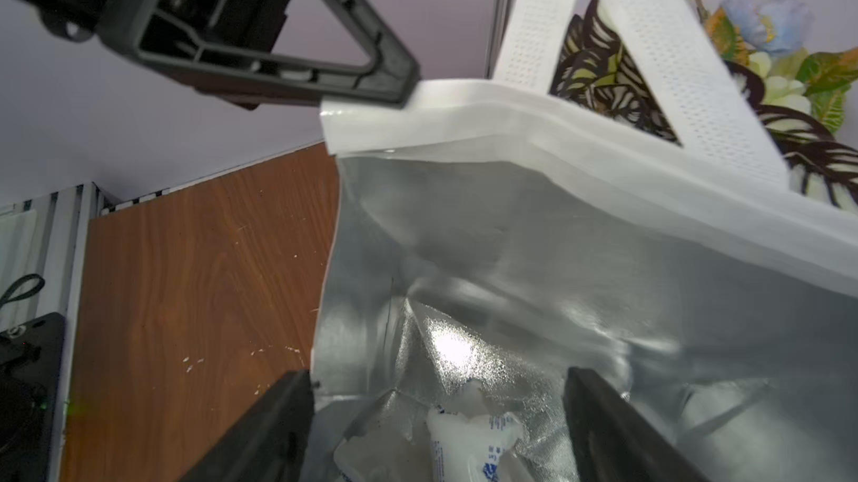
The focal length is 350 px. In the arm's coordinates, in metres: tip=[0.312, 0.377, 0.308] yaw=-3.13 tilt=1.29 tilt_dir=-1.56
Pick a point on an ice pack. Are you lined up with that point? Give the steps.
Ice pack: at (472, 446)
Spot straight below the gripper: below the picture
Offset right in the picture ≈ 0.037 m
Offset up in the picture ≈ 0.038 m
Picture right, in the arm's axes = (cos(yaw), sin(yaw)) = (cos(-3.13), sin(-3.13)) = (-1.000, -0.012)
Picture up, in the arm's axes = (-sin(yaw), cos(yaw)) = (0.012, -1.000)
Move = offset right · picture right + offset up · picture up = 0.037 · (-1.000, -0.012) + 0.038 · (0.012, -1.000) = (-0.037, -0.038) m
Target = tip + move = (0.312, 0.377) + (-0.037, -0.038) = (0.275, 0.339) m
Length of the move = √((-0.037)² + (-0.038)²) = 0.053 m
Lined up (within 0.02 m)? 0.053 ≥ 0.02, so no
